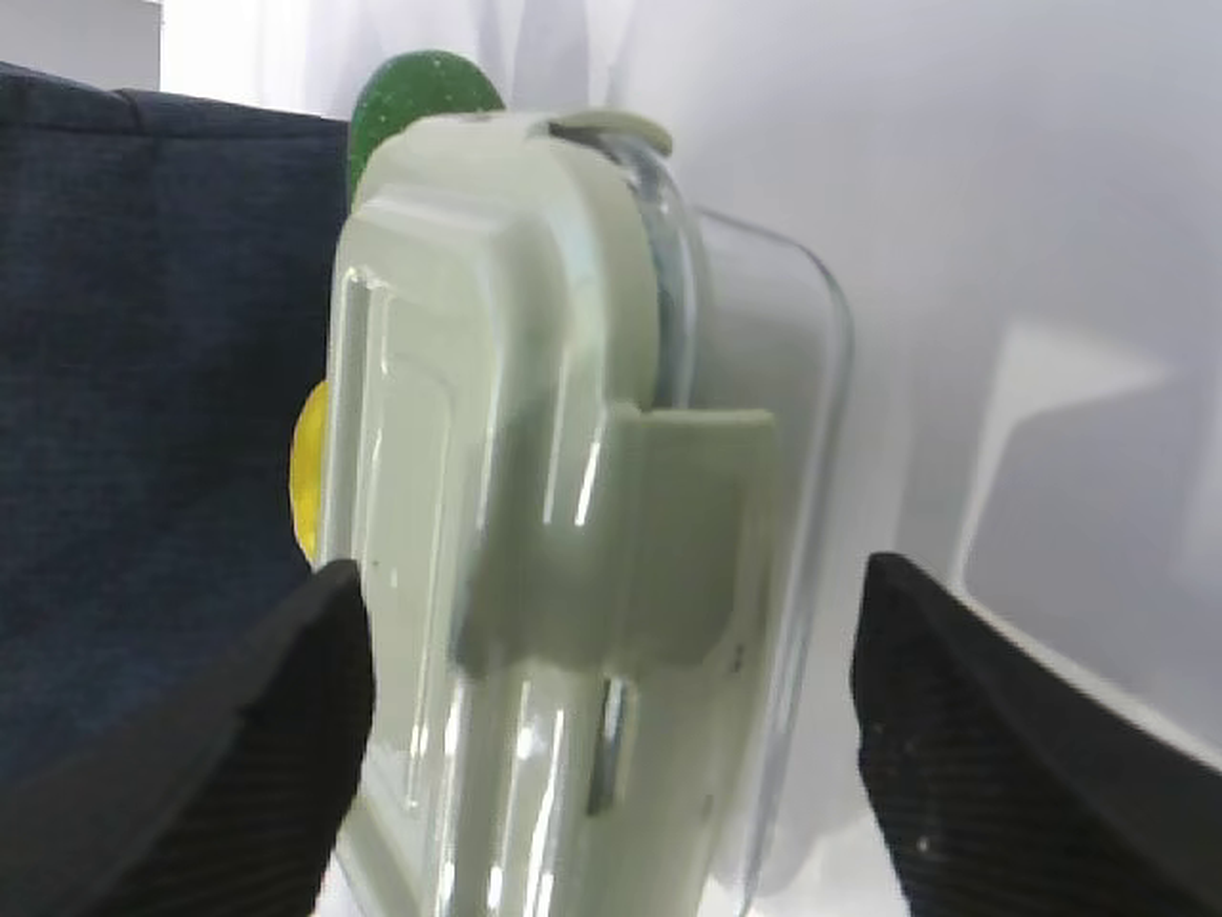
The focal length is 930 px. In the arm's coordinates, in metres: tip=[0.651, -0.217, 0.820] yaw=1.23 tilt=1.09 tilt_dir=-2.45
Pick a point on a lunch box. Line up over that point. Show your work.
Lunch box: pixel (575, 554)
Spot straight below the gripper: (606, 620)
Gap right in the picture: about 0.008 m, after correcting for the viewing angle (in raw pixels, the point is left of the landing spot)
Gap up in the picture: about 0.009 m
Picture right, in the arm's axes = (cos(yaw), sin(yaw)) = (cos(1.23), sin(1.23)) = (0.334, 0.942)
Picture up, in the arm's axes = (-sin(yaw), cos(yaw)) = (-0.942, 0.334)
Move = gap right * picture right + gap up * picture up = 0.008 * (0.334, 0.942) + 0.009 * (-0.942, 0.334) = (-0.006, 0.011) m
New position = tip + move = (0.651, -0.217) + (-0.006, 0.011) = (0.645, -0.206) m
Distance to move = sqrt((-0.006)^2 + 0.011^2) = 0.013 m
Lined up before moving (within 0.02 m)? 0.013 < 0.02, so yes
